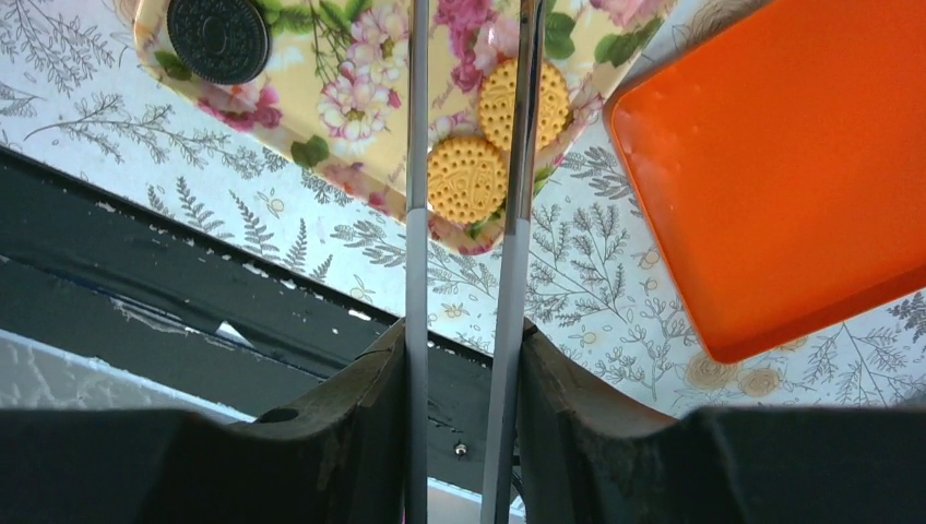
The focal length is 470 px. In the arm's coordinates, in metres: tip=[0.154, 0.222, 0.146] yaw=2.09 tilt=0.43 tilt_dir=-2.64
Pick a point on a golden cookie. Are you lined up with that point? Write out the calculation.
Golden cookie: pixel (467, 174)
Where the gripper would land: (466, 200)
Gap right in the image ~ 0.002 m
Gap up in the image ~ 0.015 m
Image right, in the arm's axes = (cos(yaw), sin(yaw)) = (cos(2.09), sin(2.09)) = (-0.496, 0.868)
Image up, in the arm's axes = (-sin(yaw), cos(yaw)) = (-0.868, -0.496)
Move = gap right * image right + gap up * image up = 0.002 * (-0.496, 0.868) + 0.015 * (-0.868, -0.496) = (-0.014, -0.006) m
Target = tip + move = (0.154, 0.222) + (-0.014, -0.006) = (0.140, 0.216) m
Length of the move = sqrt((-0.014)**2 + (-0.006)**2) = 0.015 m
Lined up (within 0.02 m)? 0.015 < 0.02, so yes
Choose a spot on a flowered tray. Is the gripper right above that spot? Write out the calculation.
Flowered tray: pixel (322, 106)
Where the gripper would land: (466, 200)
Gap right in the image ~ -0.077 m
Gap up in the image ~ 0.051 m
Image right, in the arm's axes = (cos(yaw), sin(yaw)) = (cos(2.09), sin(2.09)) = (-0.496, 0.868)
Image up, in the arm's axes = (-sin(yaw), cos(yaw)) = (-0.868, -0.496)
Move = gap right * image right + gap up * image up = -0.077 * (-0.496, 0.868) + 0.051 * (-0.868, -0.496) = (-0.006, -0.092) m
Target = tip + move = (0.154, 0.222) + (-0.006, -0.092) = (0.148, 0.130) m
Length of the move = sqrt((-0.006)**2 + (-0.092)**2) = 0.092 m
Lined up (within 0.02 m)? 0.092 >= 0.02, so no
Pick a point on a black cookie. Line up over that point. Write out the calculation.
Black cookie: pixel (216, 27)
Where the gripper would land: (466, 200)
Gap right in the image ~ -0.120 m
Gap up in the image ~ 0.089 m
Image right, in the arm's axes = (cos(yaw), sin(yaw)) = (cos(2.09), sin(2.09)) = (-0.496, 0.868)
Image up, in the arm's axes = (-sin(yaw), cos(yaw)) = (-0.868, -0.496)
Move = gap right * image right + gap up * image up = -0.120 * (-0.496, 0.868) + 0.089 * (-0.868, -0.496) = (-0.018, -0.148) m
Target = tip + move = (0.154, 0.222) + (-0.018, -0.148) = (0.136, 0.074) m
Length of the move = sqrt((-0.018)**2 + (-0.148)**2) = 0.149 m
Lined up to begin with (within 0.02 m)? 0.149 >= 0.02, so no
